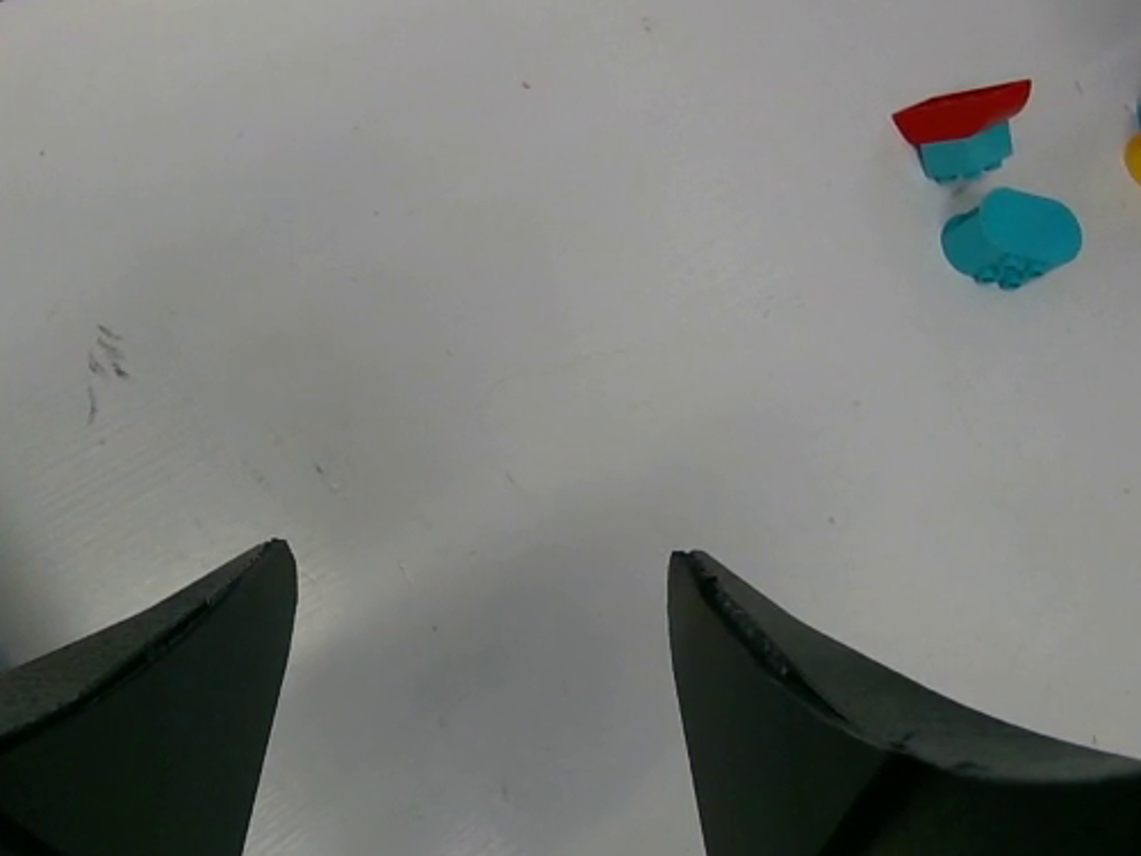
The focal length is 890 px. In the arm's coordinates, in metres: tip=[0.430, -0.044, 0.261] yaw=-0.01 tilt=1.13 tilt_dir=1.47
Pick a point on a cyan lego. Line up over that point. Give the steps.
Cyan lego: at (1021, 235)
Where the gripper would land: (392, 631)
Gap right in the picture ≈ 0.318 m
Gap up in the picture ≈ 0.208 m
Picture right, in the arm's axes = (cos(yaw), sin(yaw)) = (cos(-0.01), sin(-0.01)) = (1.000, -0.010)
Picture up, in the arm's axes = (-sin(yaw), cos(yaw)) = (0.010, 1.000)
Move = gap right * picture right + gap up * picture up = 0.318 * (1.000, -0.010) + 0.208 * (0.010, 1.000) = (0.320, 0.205) m
Target = tip + move = (0.430, -0.044) + (0.320, 0.205) = (0.750, 0.161) m
Length of the move = sqrt(0.320^2 + 0.205^2) = 0.380 m
Lined up before moving (within 0.02 m)? 0.380 >= 0.02, so no
